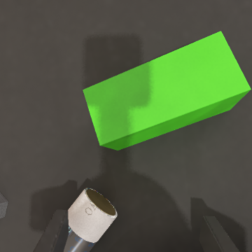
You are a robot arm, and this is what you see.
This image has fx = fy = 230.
From where the picture was taken, the block at (x=167, y=93) is about 115 mm away.
Depth comparison of the spot at (x=173, y=23) and the spot at (x=89, y=219): the farther is the spot at (x=173, y=23).
The range from the camera to the battery at (x=88, y=220) is 127 mm.
Seen from the camera, the spot at (x=140, y=1) lies at a depth of 173 mm.
The spot at (x=234, y=145) has a depth from the camera of 143 mm.
From where the picture was taken, the spot at (x=126, y=9) is about 174 mm away.
The depth of the spot at (x=152, y=39) is 166 mm.
